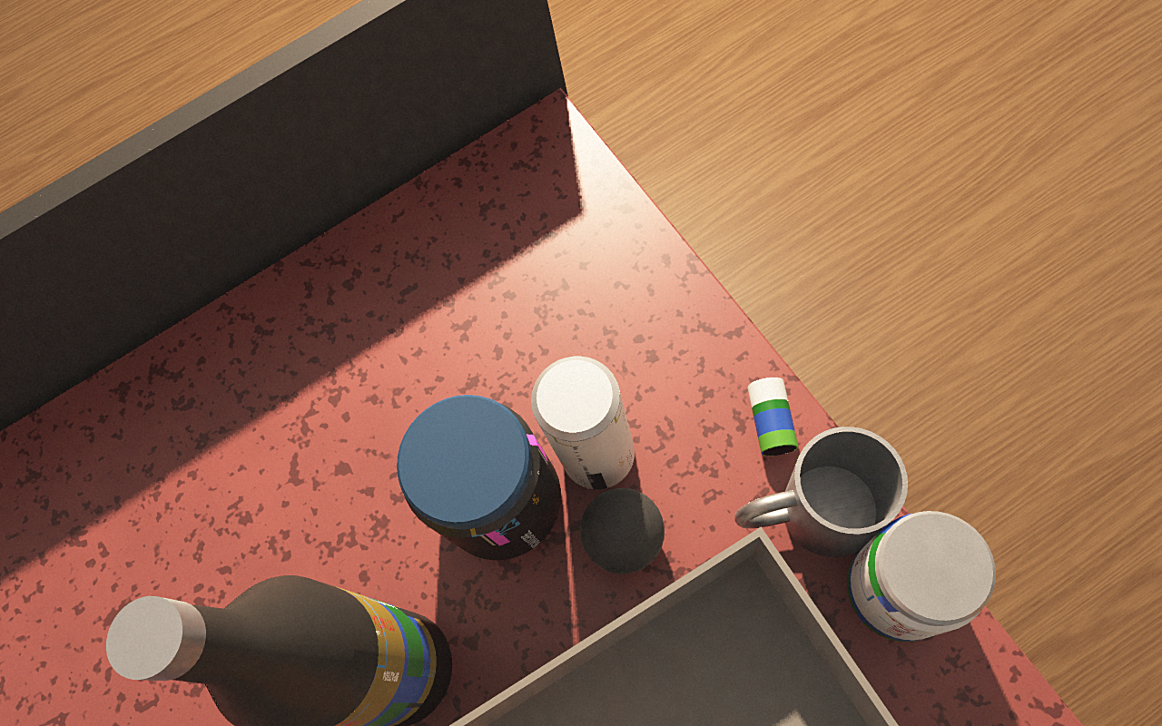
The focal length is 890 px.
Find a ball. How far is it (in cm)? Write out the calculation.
Position in the image: (622, 531)
Endpoints: (622, 488), (622, 573)
Apparent size = 573 - 488 = 85 px
Actual size: about 5.4 cm
Depth = focal length * actual size / apparent size = 890 * 5.4 / 85 = 56.5 cm
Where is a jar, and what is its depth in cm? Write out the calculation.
Position in the image: (921, 576)
Endpoints: (902, 516), (937, 633)
Apparent size = sqrt((937 - 902)^2 + (633 - 516)^2) = 122 px
Actual size: about 6.7 cm
Depth = focal length * actual size / apparent size = 890 * 6.7 / 122 = 48.9 cm
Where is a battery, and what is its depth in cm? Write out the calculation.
Position in the image: (773, 416)
Endpoints: (764, 378), (780, 453)
Apparent size = sqrt((780 - 764)^2 + (453 - 378)^2) = 77 px
Actual size: about 5.4 cm
Depth = focal length * actual size / apparent size = 890 * 5.4 / 77 = 62.4 cm
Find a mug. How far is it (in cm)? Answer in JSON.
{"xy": [838, 491], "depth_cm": 61.2}
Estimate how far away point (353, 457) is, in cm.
67.0
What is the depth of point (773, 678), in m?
0.575
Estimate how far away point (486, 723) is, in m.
0.575
